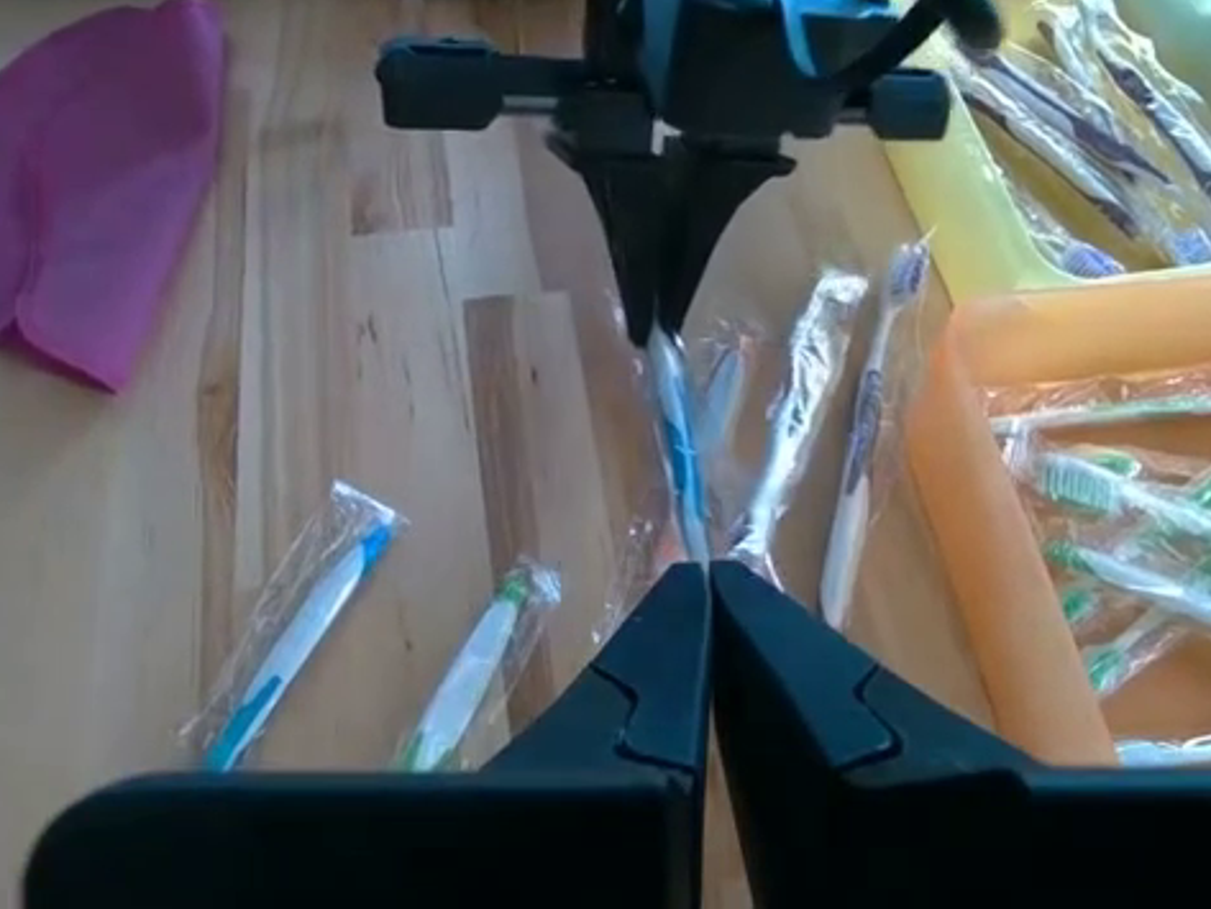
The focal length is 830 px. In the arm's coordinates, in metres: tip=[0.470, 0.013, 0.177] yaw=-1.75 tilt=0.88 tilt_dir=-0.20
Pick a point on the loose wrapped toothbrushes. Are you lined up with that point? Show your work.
Loose wrapped toothbrushes: pixel (316, 628)
Going straight down, the gripper lands at: (657, 785)
Error right in the image ~ -0.113 m
Error up in the image ~ 0.047 m
Image right, in the arm's axes = (cos(yaw), sin(yaw)) = (cos(-1.75), sin(-1.75)) = (-0.178, -0.984)
Image up, in the arm's axes = (-sin(yaw), cos(yaw)) = (0.984, -0.178)
Move = error right * image right + error up * image up = -0.113 * (-0.178, -0.984) + 0.047 * (0.984, -0.178) = (0.066, 0.103) m
New position = tip + move = (0.470, 0.013) + (0.066, 0.103) = (0.536, 0.116) m
Length of the move = sqrt(0.066**2 + 0.103**2) = 0.122 m
Lined up (within 0.02 m)? 0.122 >= 0.02, so no
